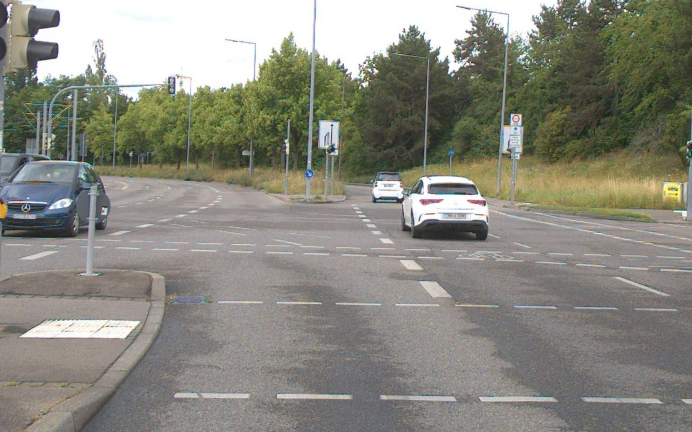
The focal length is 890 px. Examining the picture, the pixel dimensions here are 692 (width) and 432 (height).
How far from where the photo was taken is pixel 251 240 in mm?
19436

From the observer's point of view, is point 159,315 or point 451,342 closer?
point 451,342

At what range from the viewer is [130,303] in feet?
32.1

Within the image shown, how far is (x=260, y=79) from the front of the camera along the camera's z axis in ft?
235

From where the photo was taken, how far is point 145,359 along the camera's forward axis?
7092mm

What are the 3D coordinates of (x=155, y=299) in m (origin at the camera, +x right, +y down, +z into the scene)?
(-2.14, 0.89, 10.08)

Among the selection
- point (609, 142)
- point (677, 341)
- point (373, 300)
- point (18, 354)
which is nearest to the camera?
point (18, 354)

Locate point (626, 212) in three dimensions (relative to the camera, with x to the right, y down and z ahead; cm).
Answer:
(1100, -13, 3467)

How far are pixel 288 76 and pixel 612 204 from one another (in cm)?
2885

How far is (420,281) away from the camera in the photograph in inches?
484

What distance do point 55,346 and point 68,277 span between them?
11.8ft

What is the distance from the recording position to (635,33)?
5815cm

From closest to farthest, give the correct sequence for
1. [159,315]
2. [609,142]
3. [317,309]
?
[159,315], [317,309], [609,142]

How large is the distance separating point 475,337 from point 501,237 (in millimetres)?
13853

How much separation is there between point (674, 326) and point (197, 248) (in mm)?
9988

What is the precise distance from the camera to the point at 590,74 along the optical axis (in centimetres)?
7244

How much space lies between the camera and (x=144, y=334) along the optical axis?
807 centimetres

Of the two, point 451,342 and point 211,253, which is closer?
point 451,342

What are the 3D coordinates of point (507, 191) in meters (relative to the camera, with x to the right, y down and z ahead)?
(9.80, -1.39, 53.75)

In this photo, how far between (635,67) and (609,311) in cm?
5788

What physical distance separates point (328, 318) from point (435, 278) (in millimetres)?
3798

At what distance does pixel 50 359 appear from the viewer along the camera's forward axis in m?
6.92

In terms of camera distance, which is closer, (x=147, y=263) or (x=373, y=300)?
(x=373, y=300)
